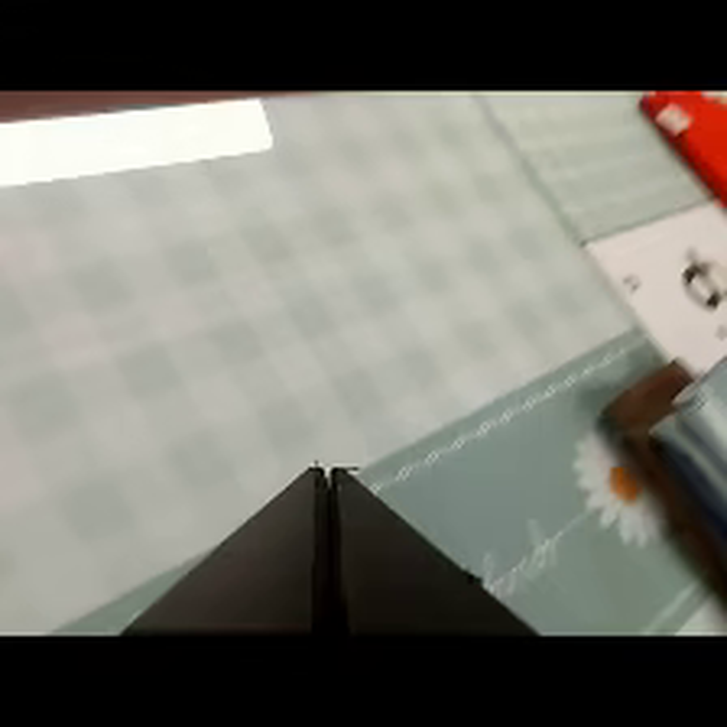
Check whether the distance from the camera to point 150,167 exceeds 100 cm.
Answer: No.
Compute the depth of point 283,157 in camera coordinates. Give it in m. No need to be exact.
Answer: 0.69 m.
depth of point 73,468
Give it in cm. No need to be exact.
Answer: 50 cm.
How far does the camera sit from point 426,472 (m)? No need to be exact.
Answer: 0.63 m.
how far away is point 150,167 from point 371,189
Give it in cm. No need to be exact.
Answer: 21 cm.
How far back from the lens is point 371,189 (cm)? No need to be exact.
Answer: 73 cm.
